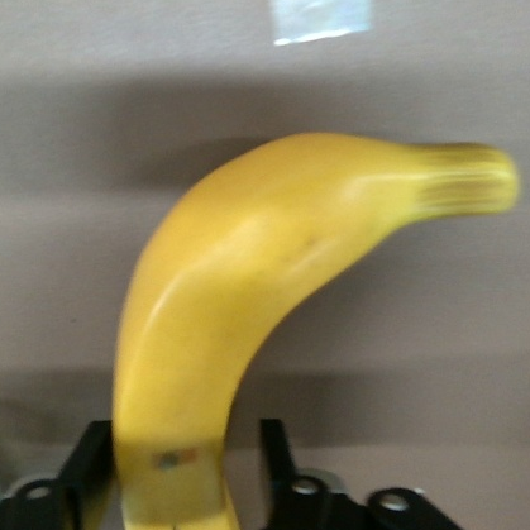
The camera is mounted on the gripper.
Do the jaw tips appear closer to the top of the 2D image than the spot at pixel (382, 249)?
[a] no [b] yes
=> [a]
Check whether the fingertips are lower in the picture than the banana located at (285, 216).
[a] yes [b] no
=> [a]
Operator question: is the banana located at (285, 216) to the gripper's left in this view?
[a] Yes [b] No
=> [b]
